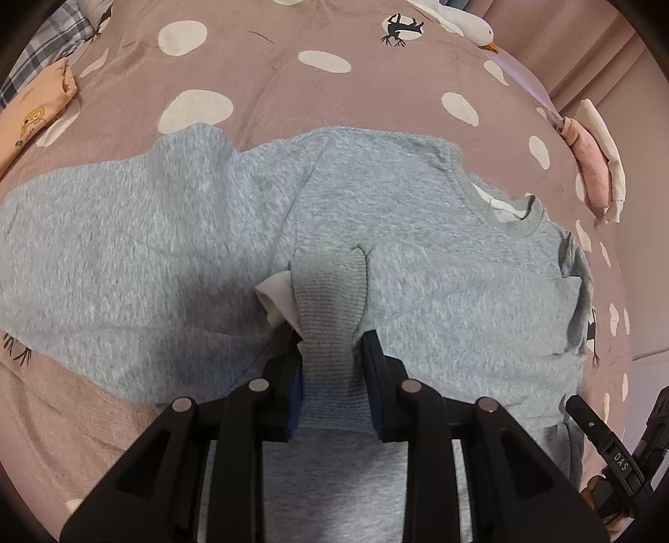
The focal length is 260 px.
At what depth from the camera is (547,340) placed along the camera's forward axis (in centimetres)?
16.8

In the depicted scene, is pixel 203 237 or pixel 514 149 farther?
pixel 514 149

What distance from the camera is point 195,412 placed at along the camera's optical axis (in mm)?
61

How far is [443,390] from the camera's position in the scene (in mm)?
117

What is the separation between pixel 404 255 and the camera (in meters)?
0.132

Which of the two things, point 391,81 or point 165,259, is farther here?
point 391,81

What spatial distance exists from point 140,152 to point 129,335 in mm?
132

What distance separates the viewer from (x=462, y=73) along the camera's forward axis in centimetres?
28.1

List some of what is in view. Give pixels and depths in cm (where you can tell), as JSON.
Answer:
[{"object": "pink spotted bedspread", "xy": [267, 70], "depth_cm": 19.7}, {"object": "ribbed sleeve cuff", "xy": [330, 292], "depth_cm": 11.3}, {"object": "grey sweatshirt", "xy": [418, 233], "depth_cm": 16.5}, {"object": "orange garment", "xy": [33, 117]}]

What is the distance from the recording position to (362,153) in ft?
0.577

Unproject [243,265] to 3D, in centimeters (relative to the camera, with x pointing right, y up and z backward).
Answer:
(-4.4, 0.4, -11.8)

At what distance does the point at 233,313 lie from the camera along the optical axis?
109 mm

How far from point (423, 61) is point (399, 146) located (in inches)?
9.60

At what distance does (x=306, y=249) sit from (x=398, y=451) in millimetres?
119

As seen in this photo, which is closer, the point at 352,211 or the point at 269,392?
the point at 269,392

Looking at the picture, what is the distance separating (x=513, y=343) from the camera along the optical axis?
152 millimetres

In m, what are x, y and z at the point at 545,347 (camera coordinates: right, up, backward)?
(0.187, -0.066, -0.164)

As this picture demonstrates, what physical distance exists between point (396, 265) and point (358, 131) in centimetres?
11.7
